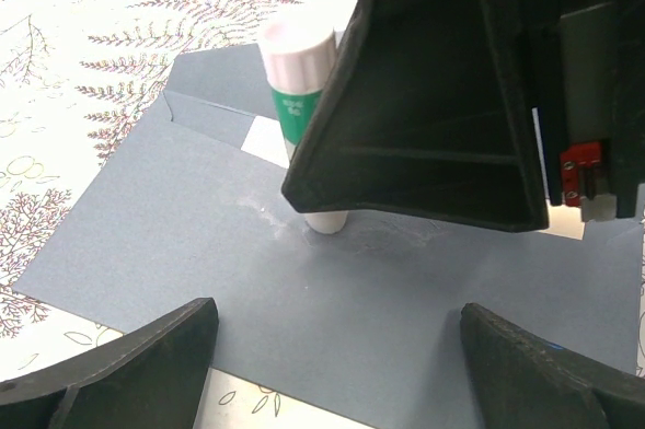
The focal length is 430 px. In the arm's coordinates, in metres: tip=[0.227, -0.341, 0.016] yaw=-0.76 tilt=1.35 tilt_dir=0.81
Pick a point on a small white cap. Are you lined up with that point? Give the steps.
Small white cap: pixel (298, 37)
Going straight down, the gripper lands at: (337, 315)
Offset right in the image ≈ -0.012 m
Offset up in the image ≈ 0.045 m
Image right, in the arm's axes = (cos(yaw), sin(yaw)) = (cos(-0.76), sin(-0.76)) = (0.725, -0.689)
Image up, in the arm's axes = (-sin(yaw), cos(yaw)) = (0.689, 0.725)
Move = offset right × image right + offset up × image up = -0.012 × (0.725, -0.689) + 0.045 × (0.689, 0.725) = (0.022, 0.041) m
New position = tip + move = (0.227, -0.341) + (0.022, 0.041) = (0.249, -0.300) m
Length of the move = √(0.022² + 0.041²) = 0.047 m
Lined up (within 0.02 m)? 0.047 ≥ 0.02, so no
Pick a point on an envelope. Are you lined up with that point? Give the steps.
Envelope: pixel (340, 322)
Going straight down, the gripper lands at: (337, 315)
Offset right in the image ≈ 0.001 m
Offset up in the image ≈ -0.002 m
Image right, in the arm's axes = (cos(yaw), sin(yaw)) = (cos(-0.76), sin(-0.76)) = (0.725, -0.689)
Image up, in the arm's axes = (-sin(yaw), cos(yaw)) = (0.689, 0.725)
Move = offset right × image right + offset up × image up = 0.001 × (0.725, -0.689) + (-0.002) × (0.689, 0.725) = (-0.001, -0.002) m
New position = tip + move = (0.227, -0.341) + (-0.001, -0.002) = (0.226, -0.343) m
Length of the move = √((-0.001)² + (-0.002)²) = 0.002 m
Lined up (within 0.02 m)? 0.002 < 0.02, so yes
